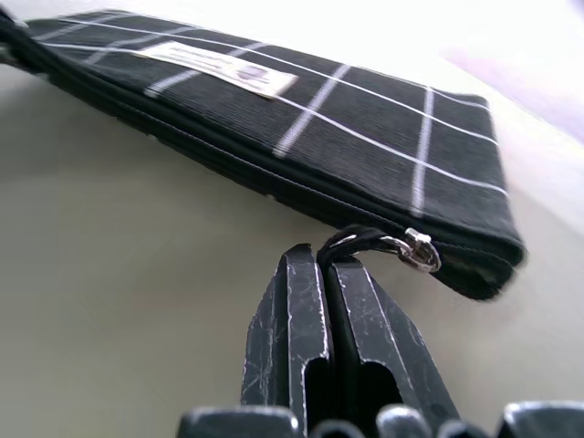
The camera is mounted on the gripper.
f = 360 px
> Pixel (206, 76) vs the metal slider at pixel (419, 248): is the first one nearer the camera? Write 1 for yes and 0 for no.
0
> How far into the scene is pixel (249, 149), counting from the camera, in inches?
The camera is separated from pixel (249, 149) by 4.8 inches.
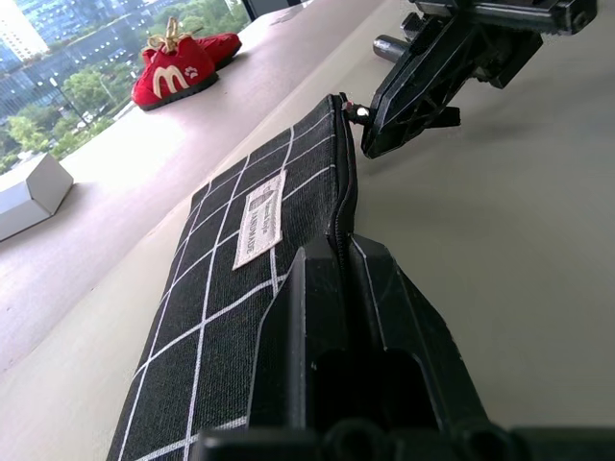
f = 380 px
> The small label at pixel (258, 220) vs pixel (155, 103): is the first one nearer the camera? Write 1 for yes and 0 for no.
1
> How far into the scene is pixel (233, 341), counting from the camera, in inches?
The camera is separated from pixel (233, 341) by 4.7 inches.
